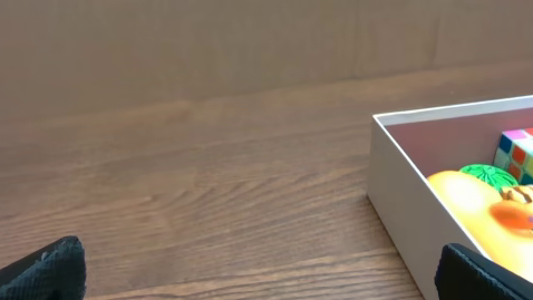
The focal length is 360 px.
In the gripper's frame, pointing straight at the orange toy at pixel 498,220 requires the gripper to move down.
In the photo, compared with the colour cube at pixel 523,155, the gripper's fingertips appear lower.
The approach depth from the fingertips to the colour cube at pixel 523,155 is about 20.7 cm.
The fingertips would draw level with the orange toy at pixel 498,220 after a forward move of 11.7 cm.
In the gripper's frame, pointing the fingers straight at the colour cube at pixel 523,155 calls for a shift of 23.3 cm to the right and 9.2 cm down.
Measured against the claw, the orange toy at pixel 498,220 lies right.
